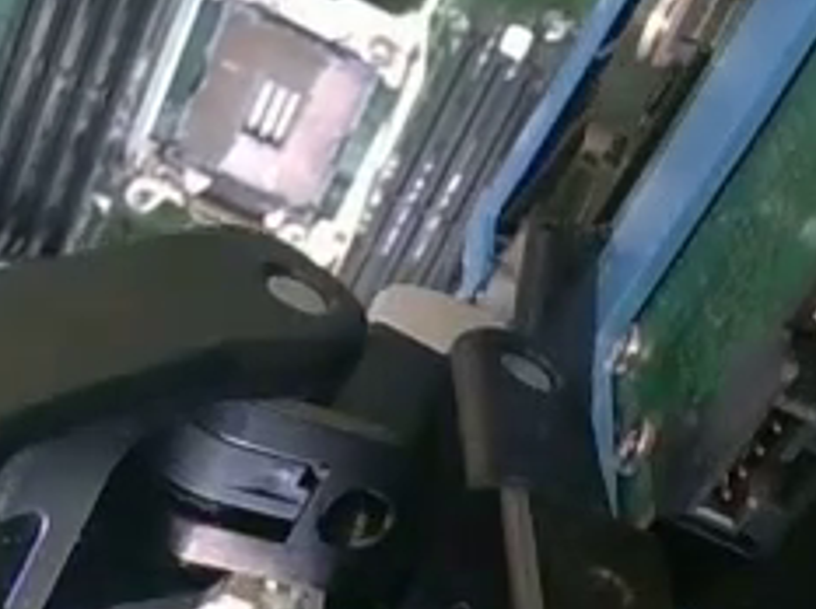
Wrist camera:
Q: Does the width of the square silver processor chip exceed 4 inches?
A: Nope.
